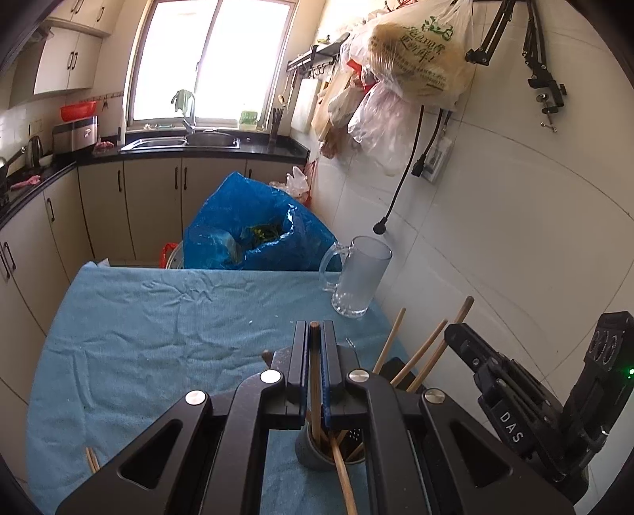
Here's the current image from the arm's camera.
The distance of the point at (218, 342) from the dark holder @ (317, 456) is about 9.6 inches.
Measured in 3D, the distance from the point at (207, 310) to the point at (301, 121) is 52.4 inches.
The estimated depth of the point at (218, 342) from the camera is 14.2 inches.
The depth of the dark holder @ (317, 456) is 7.3 inches.
Seen from the camera, the point at (367, 393) lies at a depth of 2.7 inches.
Measured from the camera, the point at (207, 310) is 16.0 inches away.
